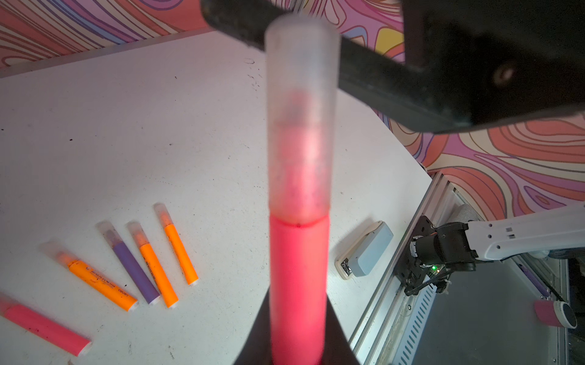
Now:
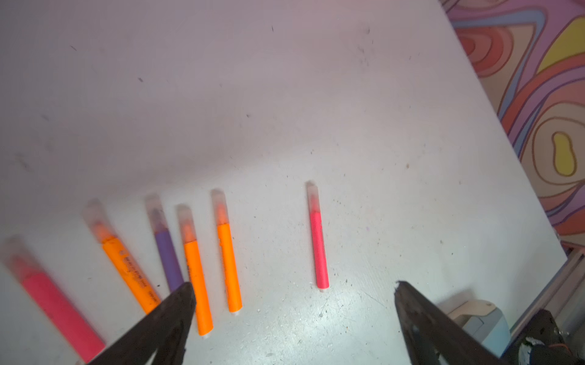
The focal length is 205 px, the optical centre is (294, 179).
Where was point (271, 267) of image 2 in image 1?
[215, 246]
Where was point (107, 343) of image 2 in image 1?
[92, 339]
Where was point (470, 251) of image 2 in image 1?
[363, 193]
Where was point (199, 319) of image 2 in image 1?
[165, 298]
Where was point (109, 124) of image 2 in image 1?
[51, 179]
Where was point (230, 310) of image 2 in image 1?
[189, 284]
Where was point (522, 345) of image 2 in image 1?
[411, 242]
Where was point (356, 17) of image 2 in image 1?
[241, 55]
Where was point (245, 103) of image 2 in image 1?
[166, 136]
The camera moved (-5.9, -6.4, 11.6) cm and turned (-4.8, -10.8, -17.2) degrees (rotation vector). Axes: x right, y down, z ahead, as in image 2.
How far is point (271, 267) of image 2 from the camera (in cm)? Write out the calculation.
Match in image 1: (215, 246)
Lens distortion: small
With the camera's turn undone = (215, 246) rotated by (4.8, 10.8, 17.2) degrees = (245, 206)
Parallax in y = 206 - 267 = -61 px
Pixels from centre = 206 - 179 = 27 px
Depth = (focal length · move down - pixels from centre · move ahead) / parallax = (205 · (-6.4) - 27 · 11.6) / (-61) = (-1312 - 313.2) / (-61) = -1625.2 / (-61) = 26.6 cm
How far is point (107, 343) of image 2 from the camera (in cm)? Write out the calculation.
Match in image 1: (92, 339)
Lens distortion: small, but non-square pixels can throw off triangulation
Depth by eye ≈ 20.6 cm
